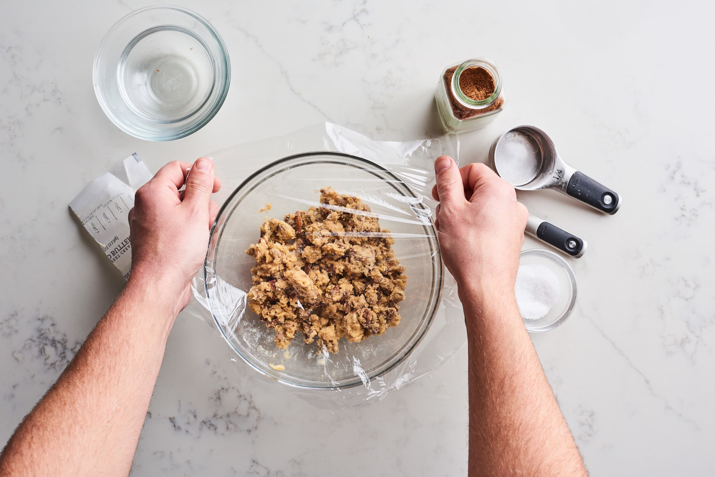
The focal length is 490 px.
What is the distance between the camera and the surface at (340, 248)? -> 0.465 meters
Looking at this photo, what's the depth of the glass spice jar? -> 0.485 meters
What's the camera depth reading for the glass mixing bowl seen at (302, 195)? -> 0.505 meters
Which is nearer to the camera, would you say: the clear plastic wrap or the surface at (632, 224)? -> The clear plastic wrap
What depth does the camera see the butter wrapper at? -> 0.514 meters
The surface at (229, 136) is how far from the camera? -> 0.529 meters
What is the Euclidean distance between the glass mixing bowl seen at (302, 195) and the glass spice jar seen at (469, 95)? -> 0.196 meters
